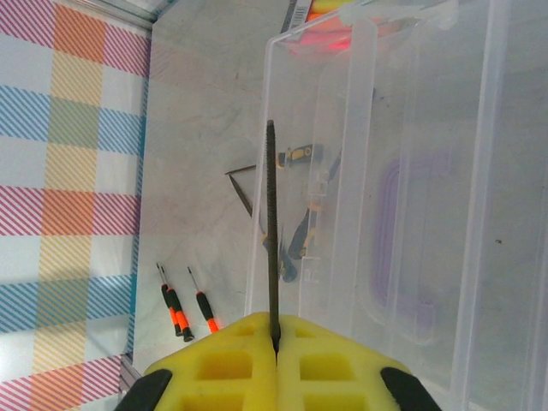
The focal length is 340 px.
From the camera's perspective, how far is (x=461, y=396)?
0.755ft

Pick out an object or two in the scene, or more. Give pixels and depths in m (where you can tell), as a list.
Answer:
- lid (428, 213): 0.253 m
- thin dark shaft (271, 232)

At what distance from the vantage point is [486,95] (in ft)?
0.74

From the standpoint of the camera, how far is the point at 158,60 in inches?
25.69

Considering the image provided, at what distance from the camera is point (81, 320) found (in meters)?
0.67

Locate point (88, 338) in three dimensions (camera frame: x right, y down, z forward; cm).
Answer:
(-37.2, 27.1, 68.4)

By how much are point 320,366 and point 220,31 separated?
51.5cm

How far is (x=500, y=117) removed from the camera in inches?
8.70

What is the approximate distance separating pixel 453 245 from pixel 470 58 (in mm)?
133

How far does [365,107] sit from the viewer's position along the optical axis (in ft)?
0.54

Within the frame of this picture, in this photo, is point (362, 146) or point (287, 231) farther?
point (287, 231)

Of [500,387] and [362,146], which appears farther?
[500,387]

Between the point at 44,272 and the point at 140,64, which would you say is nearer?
the point at 44,272

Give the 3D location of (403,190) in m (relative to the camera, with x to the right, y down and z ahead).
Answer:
(0.107, -0.013, 0.269)

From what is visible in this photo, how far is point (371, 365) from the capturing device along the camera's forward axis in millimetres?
64

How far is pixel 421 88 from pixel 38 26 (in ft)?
2.25

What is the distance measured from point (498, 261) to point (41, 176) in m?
0.71

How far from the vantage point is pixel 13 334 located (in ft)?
1.97
